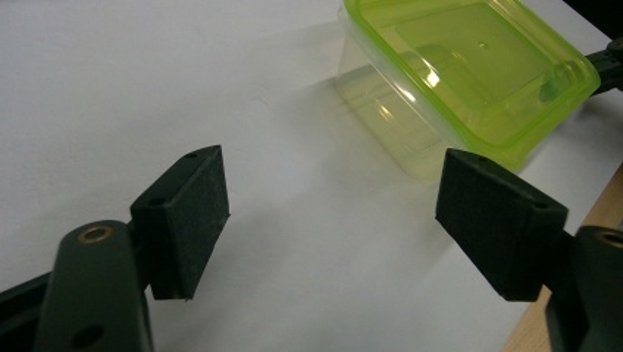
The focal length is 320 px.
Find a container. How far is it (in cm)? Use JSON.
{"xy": [418, 85], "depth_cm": 13.4}
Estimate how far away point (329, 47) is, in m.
0.210
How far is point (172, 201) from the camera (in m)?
0.070
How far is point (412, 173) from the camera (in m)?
0.176
